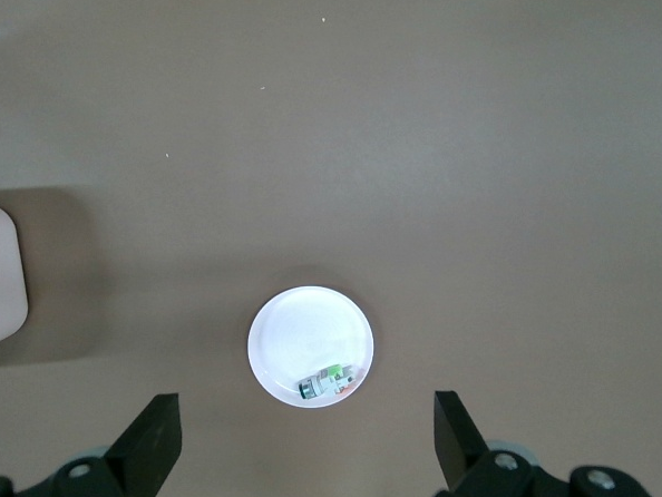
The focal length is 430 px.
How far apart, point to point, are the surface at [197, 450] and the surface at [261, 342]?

200 mm

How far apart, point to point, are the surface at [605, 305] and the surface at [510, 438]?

251 mm

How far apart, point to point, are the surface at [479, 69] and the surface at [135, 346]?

648 mm

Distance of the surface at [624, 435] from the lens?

670 mm

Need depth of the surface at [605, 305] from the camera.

648 mm

